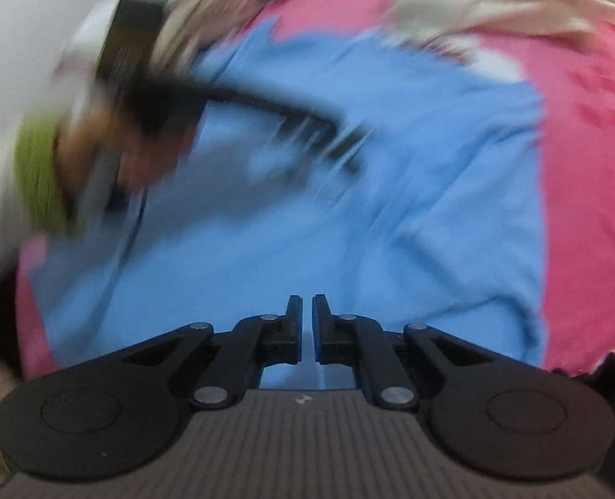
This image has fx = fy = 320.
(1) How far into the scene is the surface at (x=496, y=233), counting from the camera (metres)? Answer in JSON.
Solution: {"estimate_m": 0.211}
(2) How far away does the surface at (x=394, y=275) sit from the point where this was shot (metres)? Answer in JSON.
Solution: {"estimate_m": 0.219}
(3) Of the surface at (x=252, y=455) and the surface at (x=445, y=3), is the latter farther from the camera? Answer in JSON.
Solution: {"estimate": true}
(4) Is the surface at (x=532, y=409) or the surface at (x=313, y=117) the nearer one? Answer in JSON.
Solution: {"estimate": "surface at (x=532, y=409)"}
